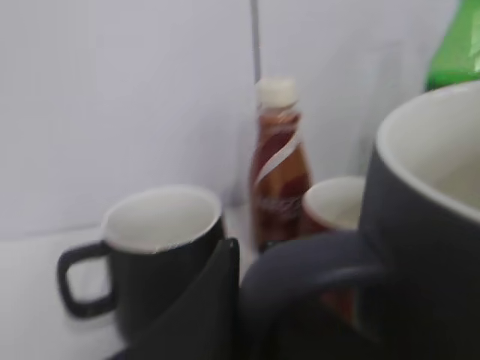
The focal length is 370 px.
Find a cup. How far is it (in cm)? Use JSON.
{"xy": [163, 232], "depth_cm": 28.6}
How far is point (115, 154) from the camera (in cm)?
37.6
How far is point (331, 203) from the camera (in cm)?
28.6
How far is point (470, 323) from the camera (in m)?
0.064
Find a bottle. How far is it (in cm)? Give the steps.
Location: (279, 172)
Endpoints: (251, 164), (306, 164)
Size in the image = 306 − 251 = 55 px
Real size ≈ 4.7 cm
Depth = focal length × real size ÷ size in the image = 370 × 4.7 ÷ 55 = 31.6 cm
